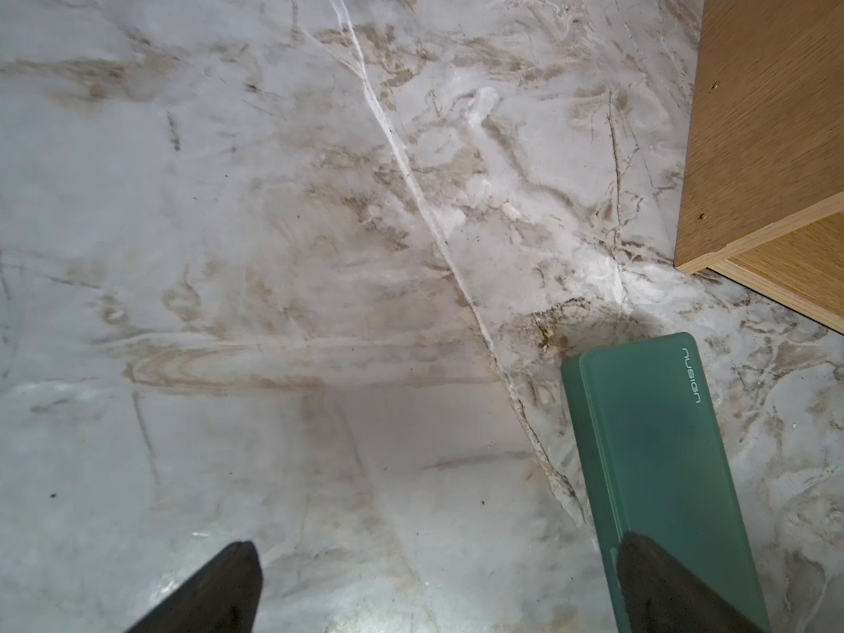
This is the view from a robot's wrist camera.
1. Distance the end effector must still advance to come level with the outer green case located at (x=640, y=405) (inches)? Leave out the unit.
3.4
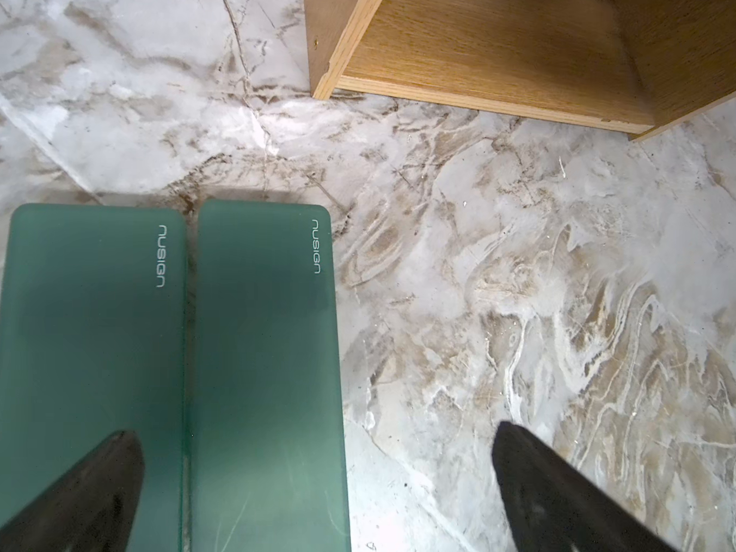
2. Distance the end effector must still advance to come level with the inner green case located at (x=268, y=460) (inches)? Leave out the unit.
1.5
